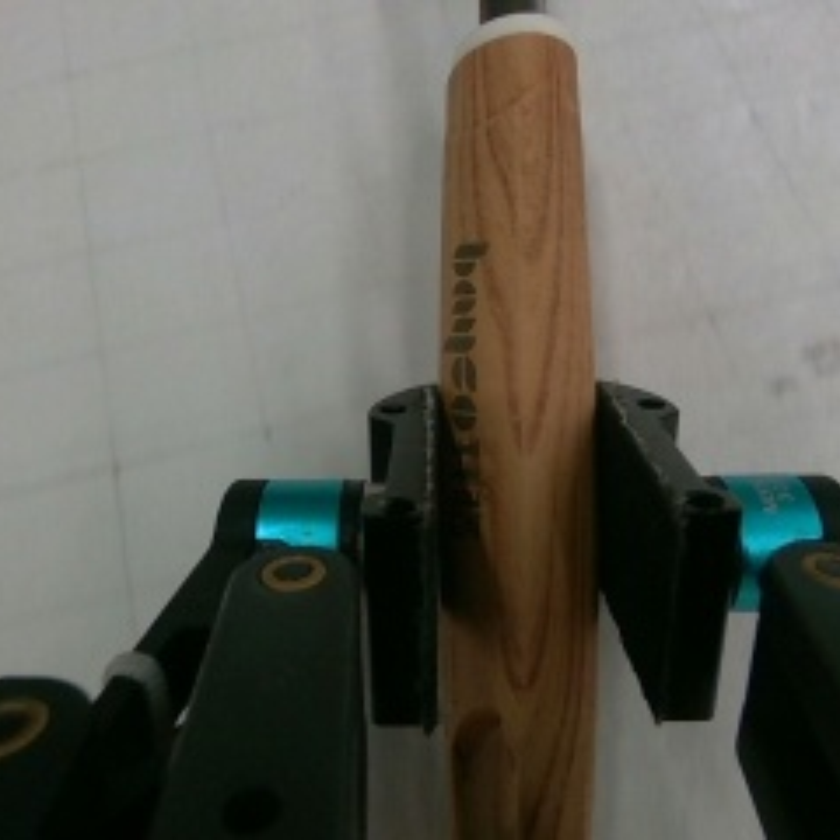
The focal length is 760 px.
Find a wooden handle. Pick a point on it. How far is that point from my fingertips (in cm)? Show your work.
Where the fingertips would meet: pixel (496, 463), depth: about 11.2 cm
Wooden handle: pixel (516, 295), depth: about 8.8 cm
Ahead = object depth - fingertip depth = 8.8 - 11.2 = -2.4 cm
Right of the fingertips: about 0.0 cm
Down from the fingertips: about -2.1 cm
Total distance = sqrt(ahead^2 + right^2 + down^2) = sqrt((-2.4)^2 + 0.0^2 + (-2.1)^2) = 3.2 cm
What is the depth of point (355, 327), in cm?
12.4
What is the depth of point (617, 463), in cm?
8.0
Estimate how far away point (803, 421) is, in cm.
11.6
